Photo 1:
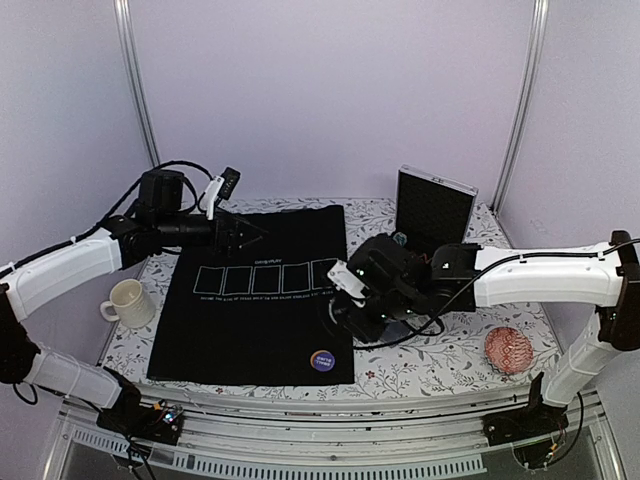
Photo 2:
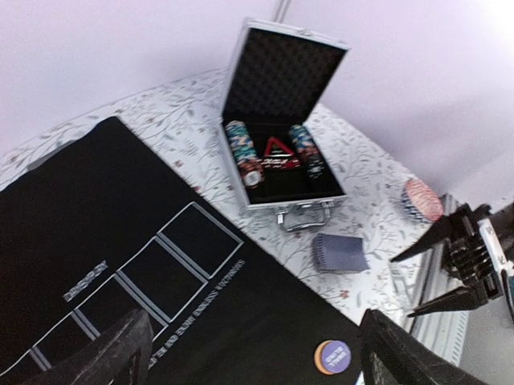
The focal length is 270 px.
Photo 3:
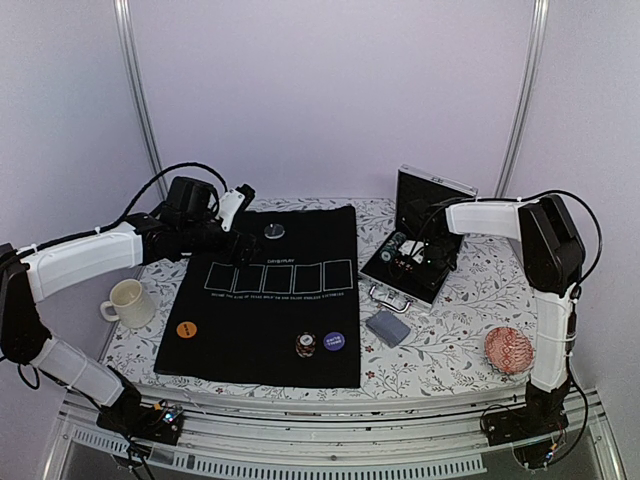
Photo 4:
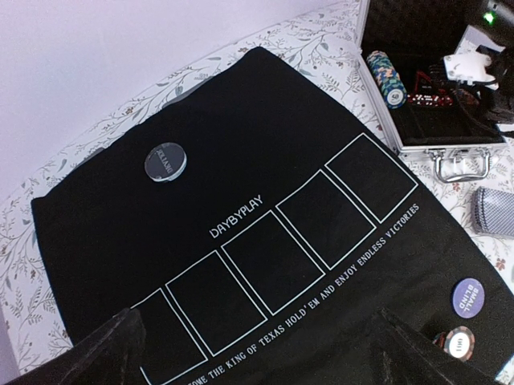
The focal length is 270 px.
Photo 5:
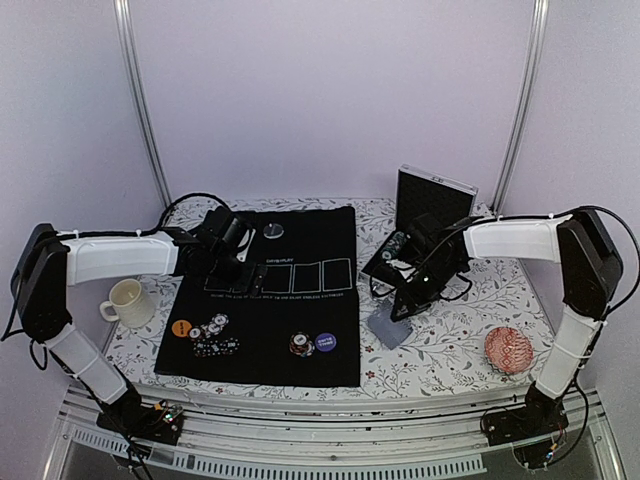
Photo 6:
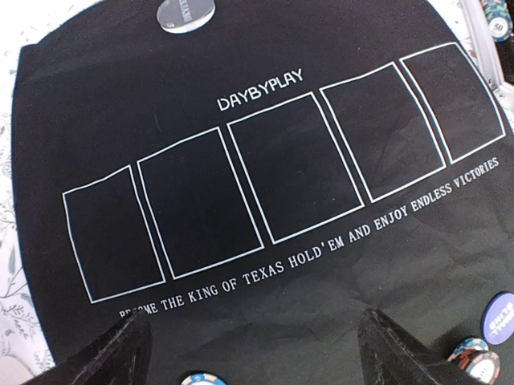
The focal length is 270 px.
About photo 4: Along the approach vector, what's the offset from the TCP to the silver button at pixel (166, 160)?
0.277 m
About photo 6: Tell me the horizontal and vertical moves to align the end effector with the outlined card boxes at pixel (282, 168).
0.019 m right; 0.018 m up
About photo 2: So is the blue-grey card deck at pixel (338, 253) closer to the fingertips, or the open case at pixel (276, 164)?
The blue-grey card deck
